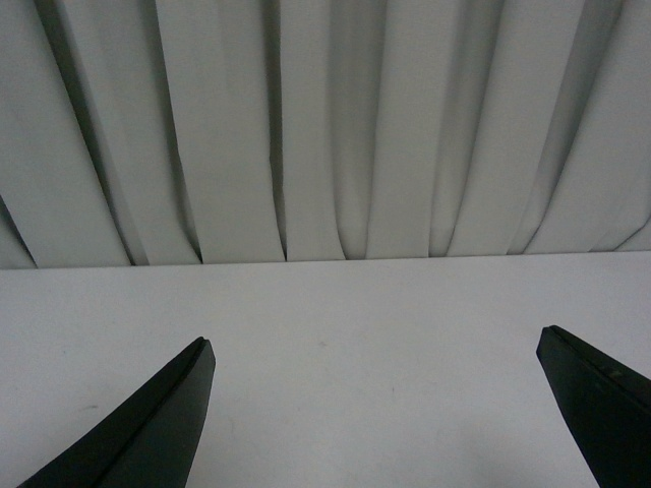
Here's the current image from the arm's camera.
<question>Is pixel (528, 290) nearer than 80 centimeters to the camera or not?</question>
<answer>Yes.</answer>
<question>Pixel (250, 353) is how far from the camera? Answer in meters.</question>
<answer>0.463 meters.</answer>
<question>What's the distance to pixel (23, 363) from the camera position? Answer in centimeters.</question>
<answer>45.1 centimeters.</answer>
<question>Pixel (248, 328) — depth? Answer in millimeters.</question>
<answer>498 millimeters.</answer>
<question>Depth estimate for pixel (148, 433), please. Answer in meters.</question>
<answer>0.071 meters.</answer>
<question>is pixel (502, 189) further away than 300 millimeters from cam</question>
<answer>Yes.</answer>
